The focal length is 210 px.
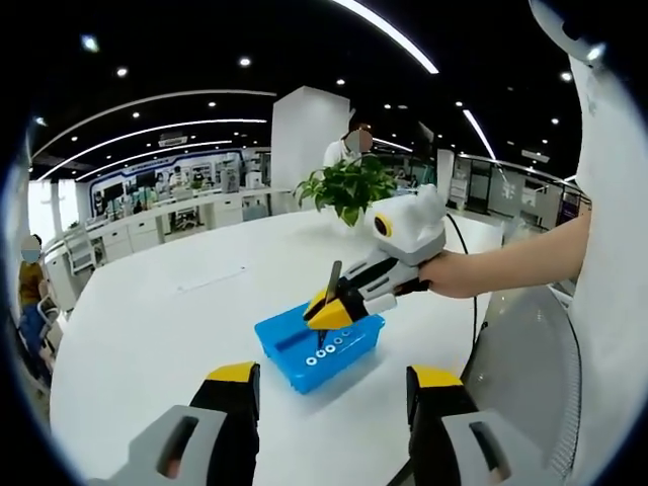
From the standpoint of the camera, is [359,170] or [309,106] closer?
[359,170]

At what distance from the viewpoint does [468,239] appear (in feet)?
3.04

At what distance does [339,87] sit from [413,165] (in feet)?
9.49

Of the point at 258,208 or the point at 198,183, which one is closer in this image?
the point at 258,208

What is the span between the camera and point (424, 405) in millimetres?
70

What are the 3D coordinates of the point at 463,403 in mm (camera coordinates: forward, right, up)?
(65, 54, -61)

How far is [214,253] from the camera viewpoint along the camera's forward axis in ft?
2.25

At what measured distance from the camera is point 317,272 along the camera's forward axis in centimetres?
57.9

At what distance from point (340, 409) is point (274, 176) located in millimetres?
3820

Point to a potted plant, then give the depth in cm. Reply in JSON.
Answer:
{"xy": [349, 186], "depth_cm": 70.7}

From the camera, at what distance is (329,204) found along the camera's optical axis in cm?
77.8

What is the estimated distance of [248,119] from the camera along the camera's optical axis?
3.90 m

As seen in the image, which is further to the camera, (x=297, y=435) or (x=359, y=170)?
(x=359, y=170)

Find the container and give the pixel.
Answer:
[295, 370]

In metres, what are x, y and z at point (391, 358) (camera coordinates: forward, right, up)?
(0.308, 0.086, -0.152)

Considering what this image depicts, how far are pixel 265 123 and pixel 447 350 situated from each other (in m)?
5.80

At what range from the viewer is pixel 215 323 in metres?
0.36

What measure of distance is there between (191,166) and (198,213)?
164.5 centimetres

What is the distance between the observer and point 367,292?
22.0 cm
